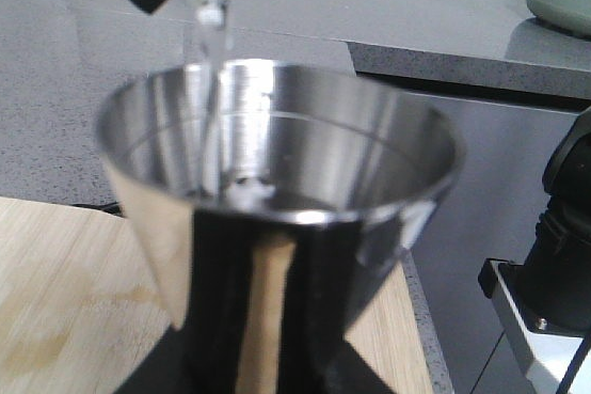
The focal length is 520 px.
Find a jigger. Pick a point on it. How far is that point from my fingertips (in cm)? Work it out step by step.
Where the fingertips would meet: pixel (251, 334), depth ≈ 11.6 cm
Jigger: pixel (330, 166), depth ≈ 11.3 cm
Ahead = object depth − fingertip depth = 11.3 − 11.6 = -0.3 cm
Right of the fingertips ≈ 1.7 cm
Down from the fingertips ≈ -3.7 cm
Distance = √(ahead² + right² + down²) = √((-0.3)² + 1.7² + (-3.7)²) = 4.1 cm
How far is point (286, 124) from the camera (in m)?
0.113
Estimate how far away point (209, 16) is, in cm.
8.6
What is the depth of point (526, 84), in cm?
74.3
